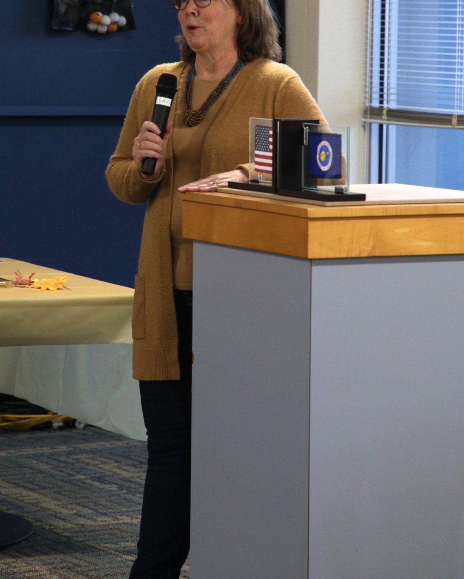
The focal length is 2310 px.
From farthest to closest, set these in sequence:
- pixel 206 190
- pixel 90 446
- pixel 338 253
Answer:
pixel 90 446
pixel 206 190
pixel 338 253

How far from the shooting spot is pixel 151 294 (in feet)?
15.4

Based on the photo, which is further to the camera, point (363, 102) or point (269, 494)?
point (363, 102)

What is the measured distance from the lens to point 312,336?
358cm

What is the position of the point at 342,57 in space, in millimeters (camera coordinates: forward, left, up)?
(9659, -460, 970)

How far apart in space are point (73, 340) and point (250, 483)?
2.06m

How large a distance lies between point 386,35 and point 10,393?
2.49m

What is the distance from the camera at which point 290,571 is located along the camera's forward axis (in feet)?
12.3

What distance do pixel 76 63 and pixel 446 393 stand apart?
6069 millimetres

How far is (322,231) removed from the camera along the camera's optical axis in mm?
3549

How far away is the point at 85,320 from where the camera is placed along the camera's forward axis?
5.95 metres

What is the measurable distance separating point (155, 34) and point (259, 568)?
243 inches

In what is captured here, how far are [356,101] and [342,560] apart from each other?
20.4 ft

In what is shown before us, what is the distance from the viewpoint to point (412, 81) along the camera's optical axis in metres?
9.35

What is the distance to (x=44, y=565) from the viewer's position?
6.28 metres

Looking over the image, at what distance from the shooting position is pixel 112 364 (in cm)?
727

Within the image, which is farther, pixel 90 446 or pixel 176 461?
pixel 90 446

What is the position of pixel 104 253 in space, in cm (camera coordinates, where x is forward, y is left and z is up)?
(989, 55, 15)

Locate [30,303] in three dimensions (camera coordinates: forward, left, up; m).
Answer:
(5.84, 0.51, -0.04)

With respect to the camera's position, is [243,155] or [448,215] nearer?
[448,215]

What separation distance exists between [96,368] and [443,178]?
2329 mm

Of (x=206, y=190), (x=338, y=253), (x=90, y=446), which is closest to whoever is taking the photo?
(x=338, y=253)

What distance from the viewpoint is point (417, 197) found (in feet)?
12.5
